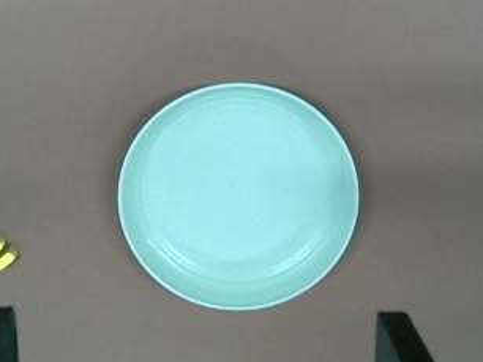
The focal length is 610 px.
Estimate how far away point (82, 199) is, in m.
0.527
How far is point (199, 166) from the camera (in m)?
0.517
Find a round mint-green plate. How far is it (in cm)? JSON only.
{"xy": [240, 177], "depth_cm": 52.0}
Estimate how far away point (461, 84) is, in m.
0.507
